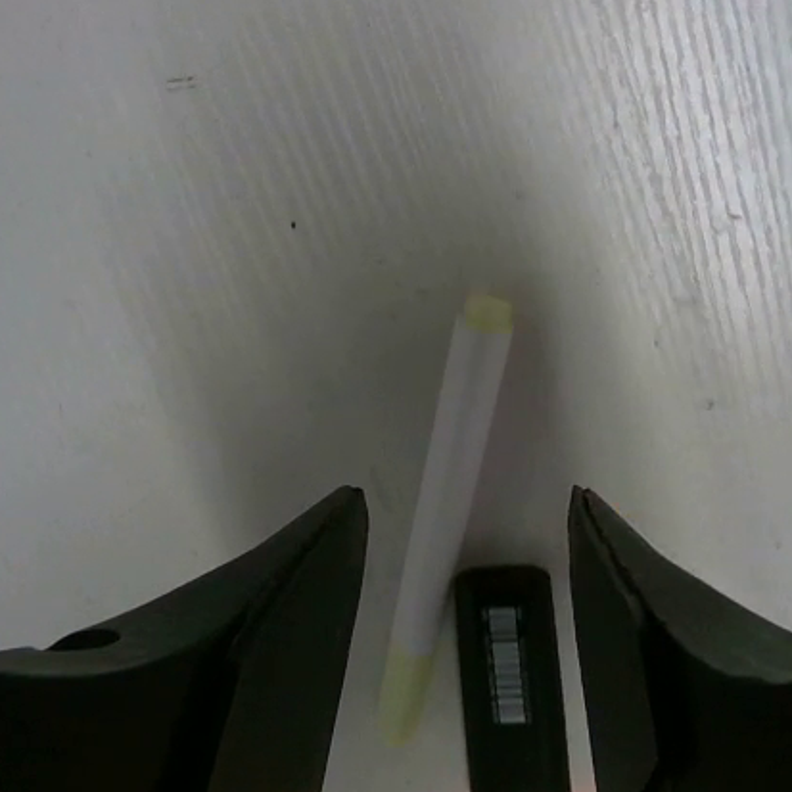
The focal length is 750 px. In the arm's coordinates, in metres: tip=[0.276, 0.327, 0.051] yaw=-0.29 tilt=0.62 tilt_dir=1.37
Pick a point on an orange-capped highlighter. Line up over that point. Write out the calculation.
Orange-capped highlighter: pixel (507, 622)
Spot straight below the gripper: (480, 451)
Error right in the picture ≈ 0.007 m
Error up in the picture ≈ -0.042 m
Picture right, in the arm's axes = (cos(yaw), sin(yaw)) = (cos(-0.29), sin(-0.29)) = (0.958, -0.286)
Picture up, in the arm's axes = (-sin(yaw), cos(yaw)) = (0.286, 0.958)
Move = error right × picture right + error up × picture up = 0.007 × (0.958, -0.286) + (-0.042) × (0.286, 0.958) = (-0.005, -0.042) m
Goal = tip + move = (0.276, 0.327) + (-0.005, -0.042) = (0.271, 0.285) m
Distance to move = √((-0.005)² + (-0.042)²) = 0.042 m
Lined up before moving (within 0.02 m)? 0.042 ≥ 0.02, so no
